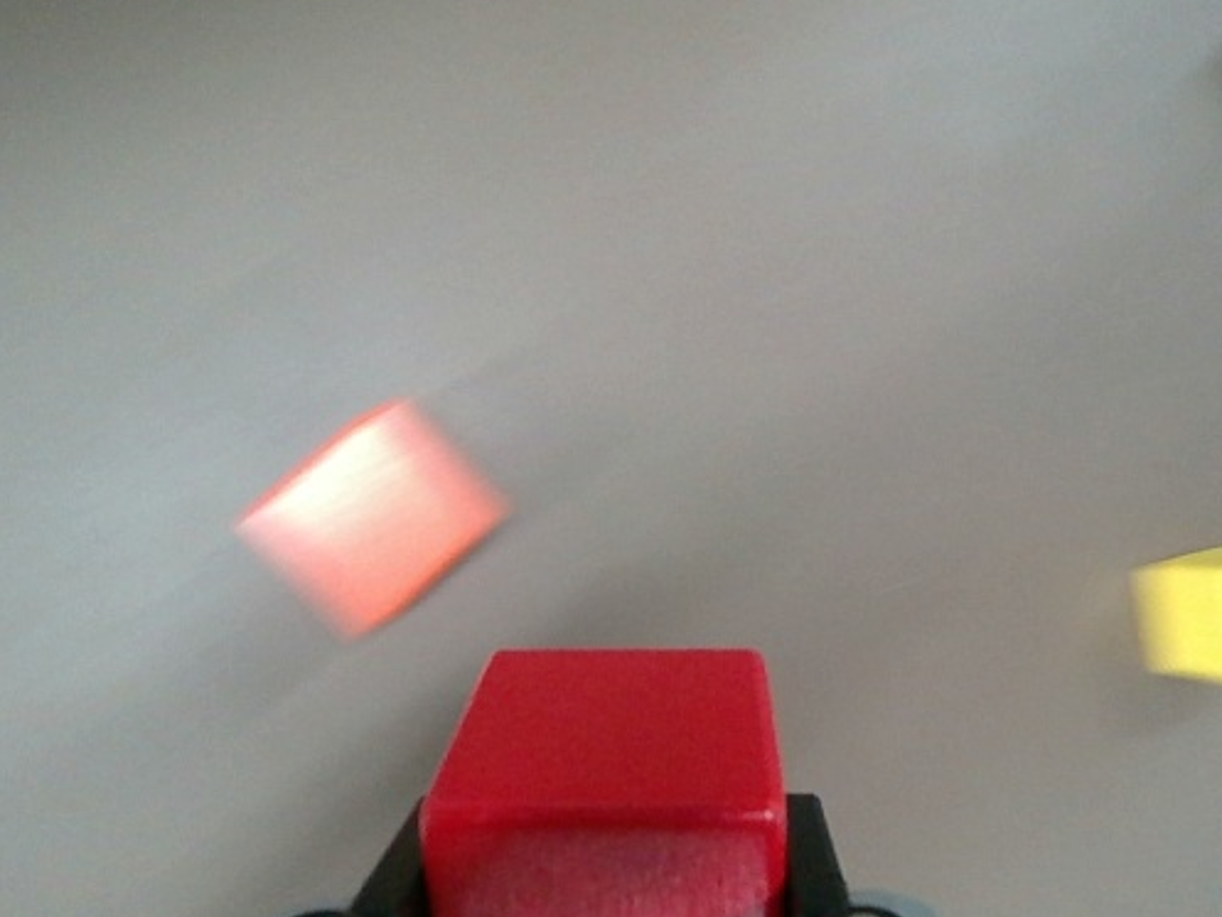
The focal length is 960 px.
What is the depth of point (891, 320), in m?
0.41
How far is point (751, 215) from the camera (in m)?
0.39
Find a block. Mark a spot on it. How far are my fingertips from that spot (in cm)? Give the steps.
Where the fingertips would meet: pixel (614, 845), depth ≈ 16.4 cm
Block: pixel (603, 812), depth ≈ 12.7 cm
Ahead = object depth - fingertip depth = 12.7 - 16.4 = -3.7 cm
Right of the fingertips ≈ 0.1 cm
Down from the fingertips ≈ -1.9 cm
Total distance = √(ahead² + right² + down²) = √((-3.7)² + 0.1² + (-1.9)²) = 4.2 cm
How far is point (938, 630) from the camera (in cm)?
40.4
